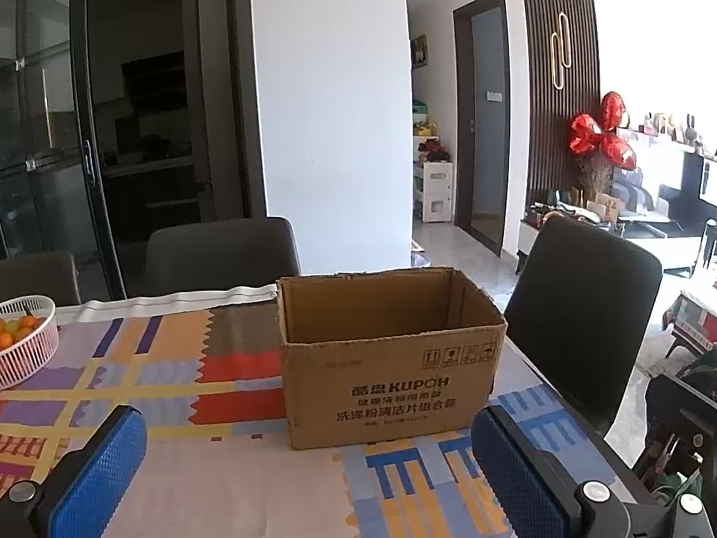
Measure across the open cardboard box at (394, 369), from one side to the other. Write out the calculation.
True span ≈ 20.6 cm
Edge pixels: (387, 270), (400, 438)
Span in the image = √((400 − 387)² + (438 − 270)²) = 169 px
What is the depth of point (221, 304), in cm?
78.1
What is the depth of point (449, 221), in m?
3.739
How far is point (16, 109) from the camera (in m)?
1.319
